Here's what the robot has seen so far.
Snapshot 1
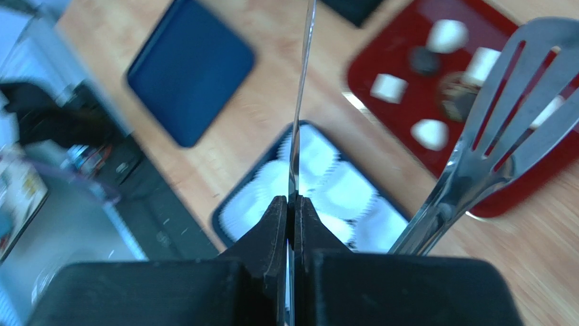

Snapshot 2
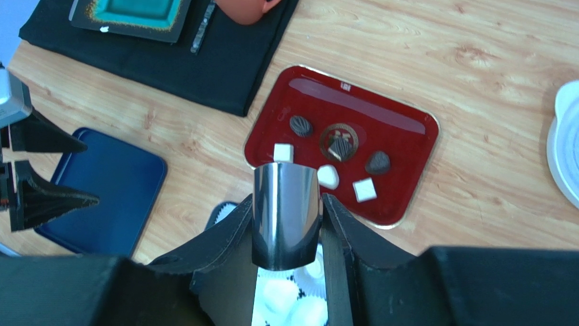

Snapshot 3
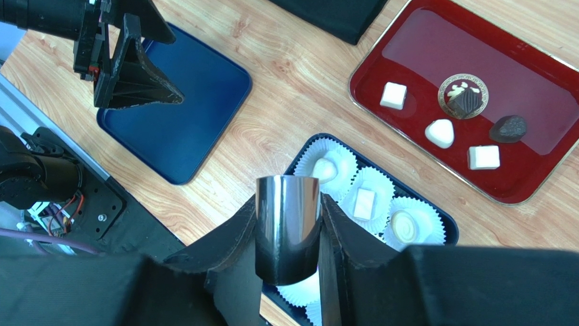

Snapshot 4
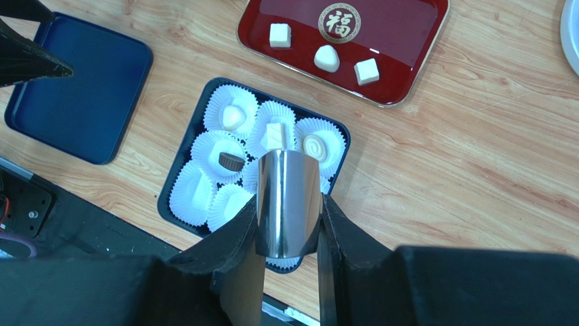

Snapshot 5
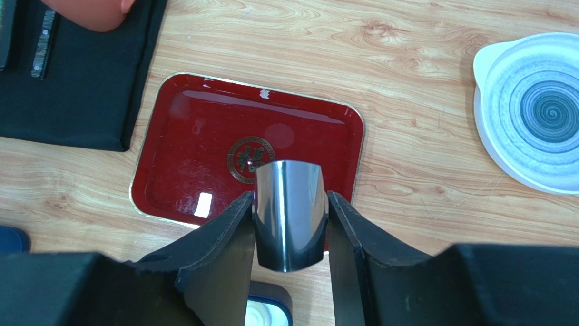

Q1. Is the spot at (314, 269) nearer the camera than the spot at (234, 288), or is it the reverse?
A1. The spot at (234, 288)

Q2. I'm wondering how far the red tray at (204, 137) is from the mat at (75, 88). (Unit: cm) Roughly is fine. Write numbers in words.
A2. Seventeen centimetres

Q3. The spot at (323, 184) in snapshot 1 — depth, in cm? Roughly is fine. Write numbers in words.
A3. Thirty-six centimetres

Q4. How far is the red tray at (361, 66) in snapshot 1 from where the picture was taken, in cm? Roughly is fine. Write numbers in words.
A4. Thirty-seven centimetres

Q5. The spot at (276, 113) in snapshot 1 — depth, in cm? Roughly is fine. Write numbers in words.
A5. Forty-two centimetres

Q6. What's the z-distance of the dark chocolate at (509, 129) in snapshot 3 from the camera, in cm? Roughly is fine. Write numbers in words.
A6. Thirty-three centimetres

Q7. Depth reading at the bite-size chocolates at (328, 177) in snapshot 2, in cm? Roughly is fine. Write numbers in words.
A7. Forty-two centimetres

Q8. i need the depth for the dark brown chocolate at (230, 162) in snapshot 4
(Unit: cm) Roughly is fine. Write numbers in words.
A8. Thirty-nine centimetres

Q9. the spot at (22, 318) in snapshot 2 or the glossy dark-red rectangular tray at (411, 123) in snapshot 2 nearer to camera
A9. The spot at (22, 318) in snapshot 2

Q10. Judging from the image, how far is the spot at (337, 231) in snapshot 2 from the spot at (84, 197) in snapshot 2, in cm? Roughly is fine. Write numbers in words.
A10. Thirty-seven centimetres

